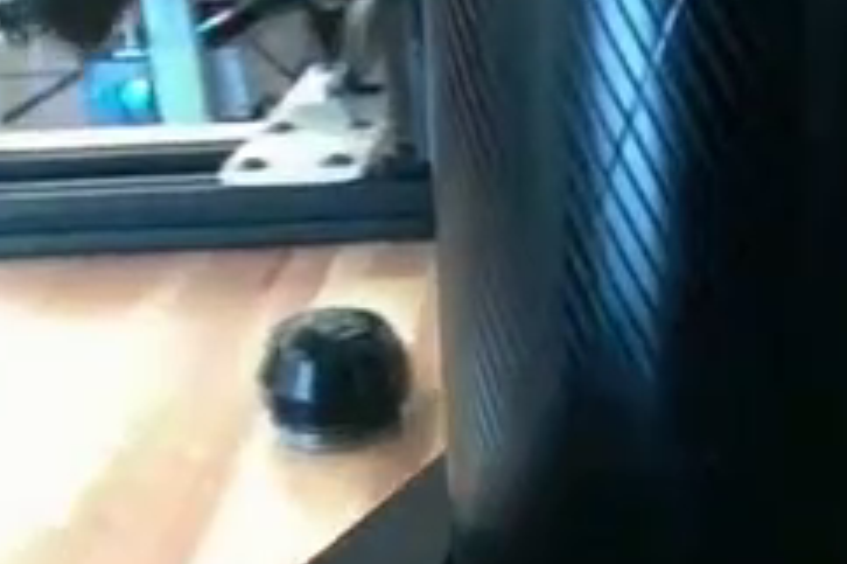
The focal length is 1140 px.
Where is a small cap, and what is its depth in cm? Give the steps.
Position in the image: (334, 373)
Edge pixels: (260, 378), (411, 378)
Span in pixels = 411 − 260 = 151 px
Actual span ≈ 3.5 cm
Distance from the camera = focal length × actual span ÷ span in pixels = 1140 × 3.5 ÷ 151 = 26.4 cm
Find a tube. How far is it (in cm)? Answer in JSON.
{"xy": [719, 120], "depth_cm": 5.9}
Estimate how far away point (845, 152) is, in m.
0.06
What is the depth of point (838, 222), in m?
0.06
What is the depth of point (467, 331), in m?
0.07
